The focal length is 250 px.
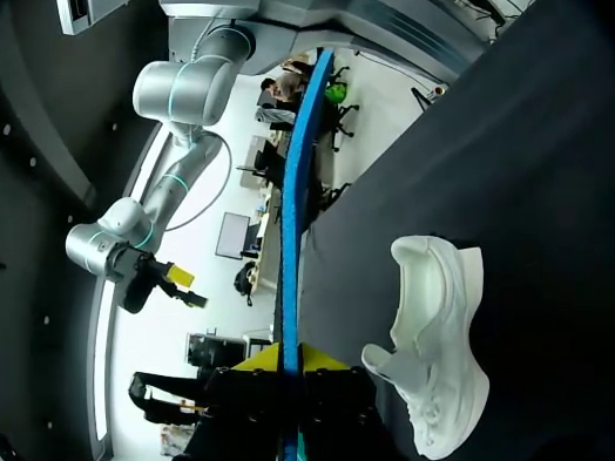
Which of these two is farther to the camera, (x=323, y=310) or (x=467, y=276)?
(x=323, y=310)

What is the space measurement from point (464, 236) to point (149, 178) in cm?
378.2

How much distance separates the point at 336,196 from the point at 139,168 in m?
2.564

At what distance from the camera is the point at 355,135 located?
8.777 ft

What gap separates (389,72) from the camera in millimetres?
2059

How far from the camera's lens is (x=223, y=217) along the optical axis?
3208 mm

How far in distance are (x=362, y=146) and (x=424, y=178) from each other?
2.207m

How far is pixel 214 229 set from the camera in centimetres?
313.2

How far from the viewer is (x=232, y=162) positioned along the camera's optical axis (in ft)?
11.539

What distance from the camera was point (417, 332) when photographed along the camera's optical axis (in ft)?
0.758

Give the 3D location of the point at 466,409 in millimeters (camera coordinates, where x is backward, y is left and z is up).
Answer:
(-180, -185, -194)

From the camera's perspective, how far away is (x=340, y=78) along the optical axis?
3536 mm

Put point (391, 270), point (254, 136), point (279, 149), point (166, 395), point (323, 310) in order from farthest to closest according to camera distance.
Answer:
point (254, 136)
point (279, 149)
point (166, 395)
point (323, 310)
point (391, 270)

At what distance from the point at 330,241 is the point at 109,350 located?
3.307 metres

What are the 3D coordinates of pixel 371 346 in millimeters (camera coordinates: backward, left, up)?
(-230, -68, -118)

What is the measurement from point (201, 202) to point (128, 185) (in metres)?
1.069

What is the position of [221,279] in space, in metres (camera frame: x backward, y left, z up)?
(-2.955, 1.086, -0.615)

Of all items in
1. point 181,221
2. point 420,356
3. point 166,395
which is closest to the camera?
point 420,356

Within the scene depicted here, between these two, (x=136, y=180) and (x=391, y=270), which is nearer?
(x=391, y=270)

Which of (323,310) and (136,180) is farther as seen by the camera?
(136,180)

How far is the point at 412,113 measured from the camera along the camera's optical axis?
5.405ft

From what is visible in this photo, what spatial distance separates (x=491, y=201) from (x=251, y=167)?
3.363 metres

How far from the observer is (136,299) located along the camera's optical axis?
34.4cm
